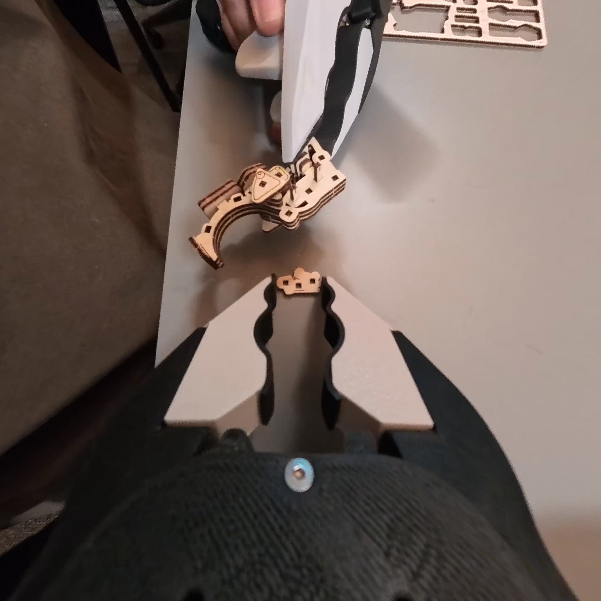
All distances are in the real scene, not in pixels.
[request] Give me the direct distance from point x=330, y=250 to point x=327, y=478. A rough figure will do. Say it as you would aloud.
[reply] thirteen centimetres
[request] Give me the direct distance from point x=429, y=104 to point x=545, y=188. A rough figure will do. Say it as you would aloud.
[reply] ten centimetres
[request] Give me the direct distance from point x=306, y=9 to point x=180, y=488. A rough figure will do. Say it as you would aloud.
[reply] seventeen centimetres
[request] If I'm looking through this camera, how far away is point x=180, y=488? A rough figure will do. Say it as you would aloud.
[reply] five centimetres
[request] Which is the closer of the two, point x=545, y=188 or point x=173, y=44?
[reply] point x=545, y=188
